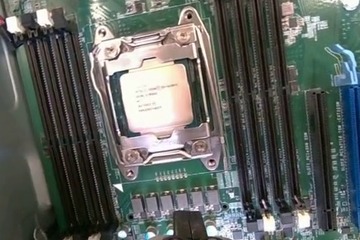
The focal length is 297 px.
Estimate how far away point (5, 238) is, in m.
0.176
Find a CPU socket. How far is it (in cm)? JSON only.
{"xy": [155, 98], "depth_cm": 18.7}
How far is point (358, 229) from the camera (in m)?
0.182
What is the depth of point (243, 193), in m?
0.192
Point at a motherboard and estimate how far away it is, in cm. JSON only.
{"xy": [301, 53], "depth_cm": 17.9}
